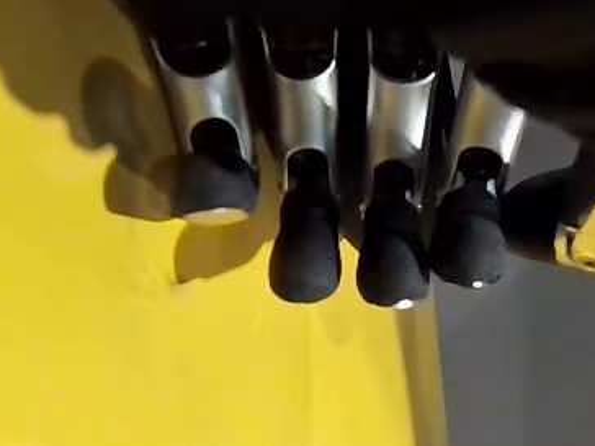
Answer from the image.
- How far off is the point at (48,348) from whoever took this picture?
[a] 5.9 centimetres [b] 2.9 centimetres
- [a] 5.9 centimetres
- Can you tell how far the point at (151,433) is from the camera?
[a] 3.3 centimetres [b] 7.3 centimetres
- [b] 7.3 centimetres
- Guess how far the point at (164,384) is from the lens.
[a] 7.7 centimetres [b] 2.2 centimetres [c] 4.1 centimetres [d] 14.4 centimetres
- [a] 7.7 centimetres
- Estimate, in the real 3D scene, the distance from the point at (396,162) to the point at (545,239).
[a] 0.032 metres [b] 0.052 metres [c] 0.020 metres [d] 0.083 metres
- [a] 0.032 metres
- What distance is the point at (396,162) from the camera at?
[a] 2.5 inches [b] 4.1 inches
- [b] 4.1 inches
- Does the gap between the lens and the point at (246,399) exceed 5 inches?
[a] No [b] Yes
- [a] No
